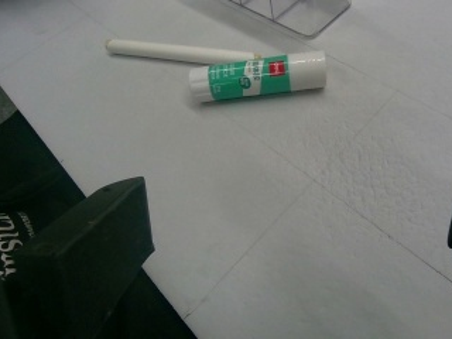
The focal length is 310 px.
> Suppose the frame gets spun around a half turn. Would the glossy plastic glue stick at pixel 293,72 then be to the right or left of the white stick at pixel 160,51?
left
> So that the arms' paths don't cross, which object should the left-hand arm in the image handle, the white stick at pixel 160,51 or the glossy plastic glue stick at pixel 293,72?
the white stick
